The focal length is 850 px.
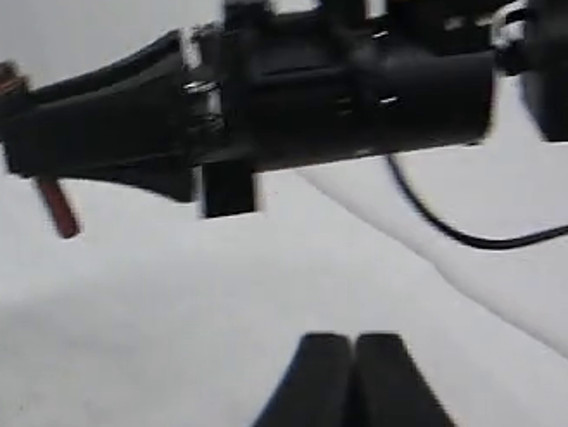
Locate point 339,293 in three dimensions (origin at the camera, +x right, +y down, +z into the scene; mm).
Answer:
(46, 66, 716)

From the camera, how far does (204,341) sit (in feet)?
1.851

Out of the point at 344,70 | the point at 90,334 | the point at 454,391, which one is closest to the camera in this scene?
the point at 344,70

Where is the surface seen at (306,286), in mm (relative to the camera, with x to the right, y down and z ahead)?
(18, 59, 698)

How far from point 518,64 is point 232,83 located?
111 mm

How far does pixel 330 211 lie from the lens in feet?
2.834

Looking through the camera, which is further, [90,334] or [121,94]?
[90,334]

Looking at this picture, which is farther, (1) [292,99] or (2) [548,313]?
(2) [548,313]

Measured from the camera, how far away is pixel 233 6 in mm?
324

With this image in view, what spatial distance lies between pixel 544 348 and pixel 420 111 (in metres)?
0.525

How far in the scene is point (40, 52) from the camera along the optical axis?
1011mm

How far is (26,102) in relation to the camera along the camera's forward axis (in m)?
0.326

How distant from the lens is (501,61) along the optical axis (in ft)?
1.048

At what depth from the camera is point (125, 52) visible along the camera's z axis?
0.939 metres

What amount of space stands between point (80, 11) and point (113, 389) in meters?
0.596

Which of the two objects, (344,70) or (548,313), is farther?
(548,313)

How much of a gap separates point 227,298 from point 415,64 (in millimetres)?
346

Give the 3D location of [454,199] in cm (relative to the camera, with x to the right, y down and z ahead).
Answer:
(15.6, -1.2, 77.1)

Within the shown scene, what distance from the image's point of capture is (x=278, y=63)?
0.312 meters

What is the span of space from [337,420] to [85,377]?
1.355ft

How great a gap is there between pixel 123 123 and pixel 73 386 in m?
0.205

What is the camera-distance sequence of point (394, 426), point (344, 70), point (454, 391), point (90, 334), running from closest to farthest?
1. point (394, 426)
2. point (344, 70)
3. point (90, 334)
4. point (454, 391)

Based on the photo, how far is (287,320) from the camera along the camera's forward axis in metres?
0.636
